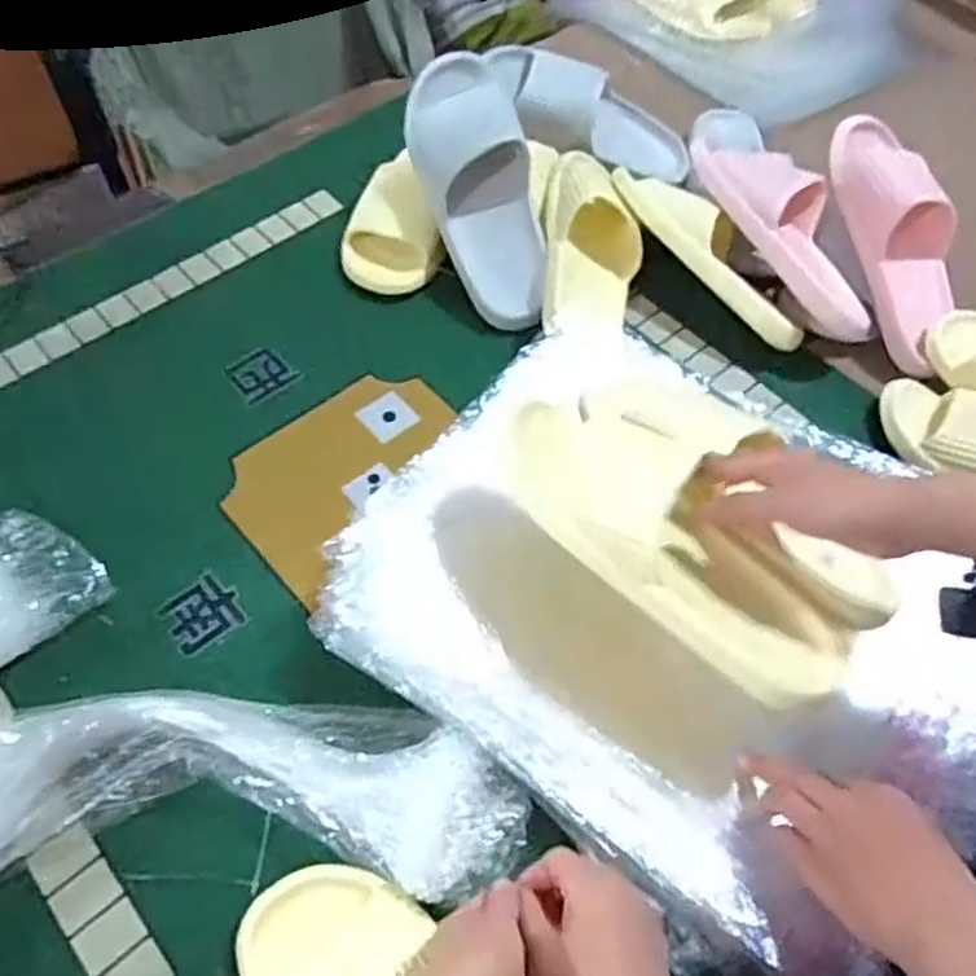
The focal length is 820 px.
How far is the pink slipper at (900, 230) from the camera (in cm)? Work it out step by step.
Edges: (847, 117), (933, 376)
Physical span across the line of sight ≈ 26.6 cm
Apparent span = √((933 - 847)² + (376 - 117)²) = 273 px
Distance from the camera = focal length · physical span / apparent span = 820 · 26.6 / 273 = 79.9 cm
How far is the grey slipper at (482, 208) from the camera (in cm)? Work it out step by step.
Edges: (435, 58), (532, 326)
Physical span across the line of sight ≈ 27.4 cm
Apparent span = √((532 - 435)² + (326 - 58)²) = 285 px
Distance from the camera = focal length · physical span / apparent span = 820 · 27.4 / 285 = 78.8 cm
